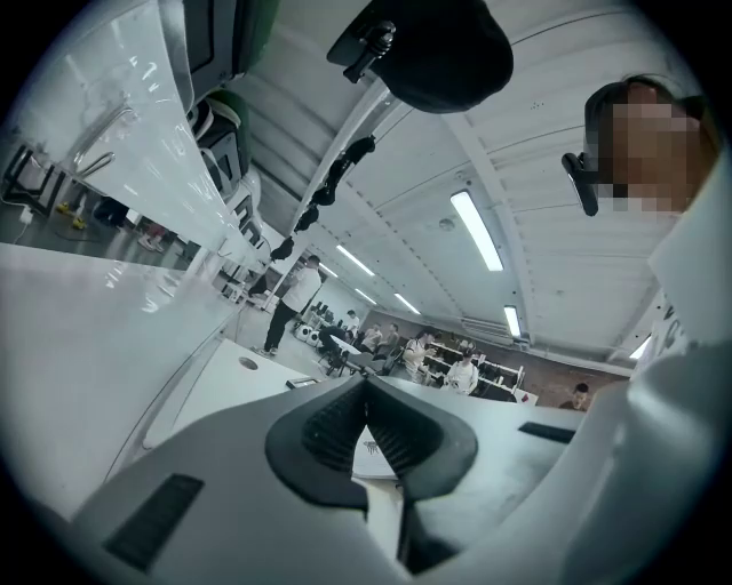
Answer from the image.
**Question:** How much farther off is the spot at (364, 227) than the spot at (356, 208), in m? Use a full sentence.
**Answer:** The depth of the spot at (364, 227) minus the depth of the spot at (356, 208) comes out to 0.60 m.

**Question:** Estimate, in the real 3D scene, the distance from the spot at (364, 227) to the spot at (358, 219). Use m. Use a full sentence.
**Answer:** The spot at (364, 227) and the spot at (358, 219) are 0.22 m apart.

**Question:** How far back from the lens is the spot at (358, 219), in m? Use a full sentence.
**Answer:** The depth of the spot at (358, 219) is 3.20 m.

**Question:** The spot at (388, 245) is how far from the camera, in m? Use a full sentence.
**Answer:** The depth at the spot at (388, 245) is 3.43 m.

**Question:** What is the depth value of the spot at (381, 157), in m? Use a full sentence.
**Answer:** The z-distance from the camera to the spot at (381, 157) is 1.80 m.

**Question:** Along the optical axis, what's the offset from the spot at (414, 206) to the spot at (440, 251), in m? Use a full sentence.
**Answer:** Depth-wise, the spot at (440, 251) exceeds the spot at (414, 206) by 0.58 m.

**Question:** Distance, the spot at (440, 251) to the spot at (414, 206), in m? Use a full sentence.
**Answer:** The direct distance between the spot at (440, 251) and the spot at (414, 206) works out to 1.00 m.

